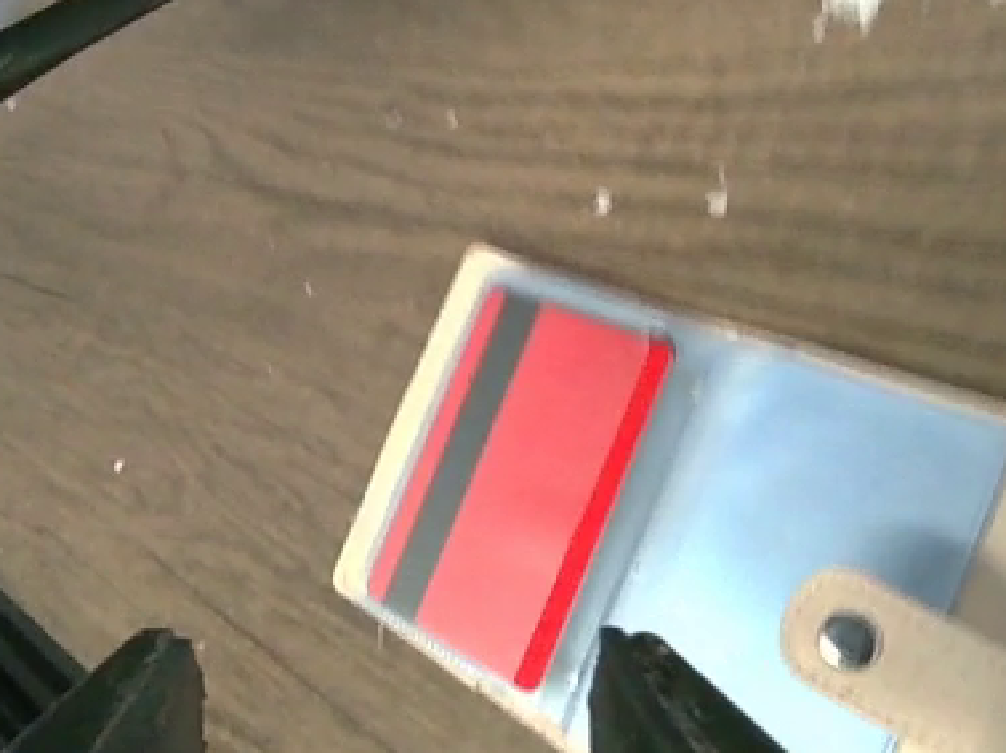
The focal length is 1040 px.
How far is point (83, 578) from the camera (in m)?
0.385
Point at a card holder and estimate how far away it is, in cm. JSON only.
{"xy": [602, 458], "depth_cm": 23.9}
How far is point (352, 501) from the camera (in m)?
0.307
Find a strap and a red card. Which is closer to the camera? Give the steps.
Strap: at (975, 703), depth ≈ 17.1 cm
Red card: at (541, 413), depth ≈ 25.2 cm
Compare the depths: 17.1 < 25.2
Answer: strap
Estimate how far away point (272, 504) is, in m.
0.328
